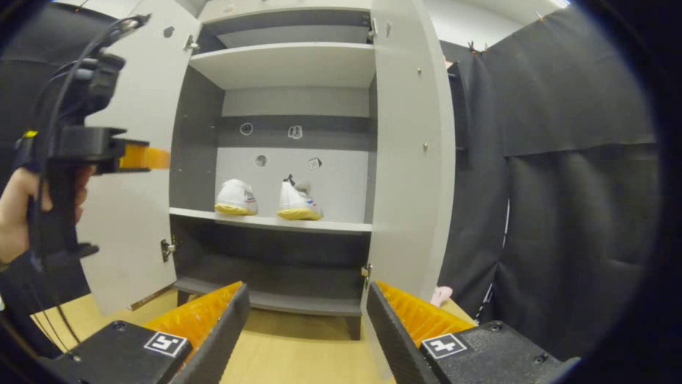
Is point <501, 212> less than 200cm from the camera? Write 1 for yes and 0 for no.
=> 1
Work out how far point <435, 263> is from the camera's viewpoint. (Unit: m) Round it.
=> 0.20m
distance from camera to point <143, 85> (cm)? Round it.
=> 31cm
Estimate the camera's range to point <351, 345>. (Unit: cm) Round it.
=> 44cm
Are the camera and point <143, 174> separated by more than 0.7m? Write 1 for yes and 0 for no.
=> 0
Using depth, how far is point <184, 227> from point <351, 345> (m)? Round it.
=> 0.54m
